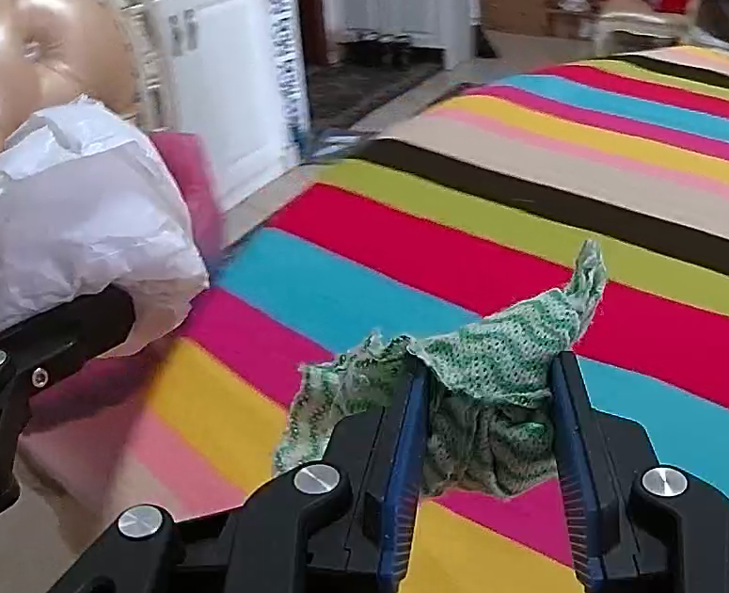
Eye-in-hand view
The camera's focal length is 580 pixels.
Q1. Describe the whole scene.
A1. A black gripper with blue-edged jaws holds a crumpled green and white knitted cloth over a surface covered in colourful stripes. On the left, a white plastic bag is near another black mechanical part. White cabinet doors and a dark rug are visible in the background.

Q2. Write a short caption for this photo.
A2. A robotic gripper holds a crumpled cloth above a brightly covered surface.

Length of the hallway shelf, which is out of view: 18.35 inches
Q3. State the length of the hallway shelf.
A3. The hallway shelf is 18.35 inches long.

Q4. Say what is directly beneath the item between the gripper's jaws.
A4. A multicoloured striped cloth

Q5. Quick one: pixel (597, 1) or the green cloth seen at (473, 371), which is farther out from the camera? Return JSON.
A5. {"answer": "pixel (597, 1)"}

